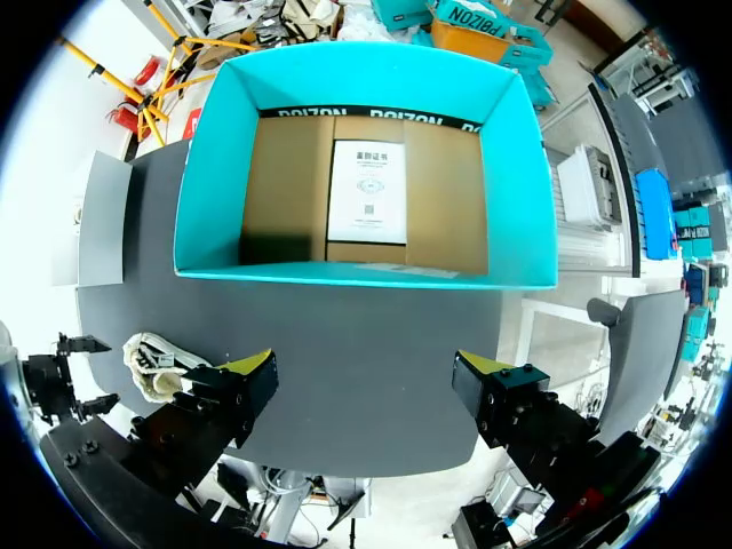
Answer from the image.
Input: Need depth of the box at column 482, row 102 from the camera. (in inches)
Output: 10.4 inches.
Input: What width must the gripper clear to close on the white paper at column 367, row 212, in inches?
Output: 4.4 inches.
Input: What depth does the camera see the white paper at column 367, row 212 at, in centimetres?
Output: 34.5 centimetres.
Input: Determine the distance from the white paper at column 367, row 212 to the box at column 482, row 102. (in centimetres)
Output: 25.0 centimetres.
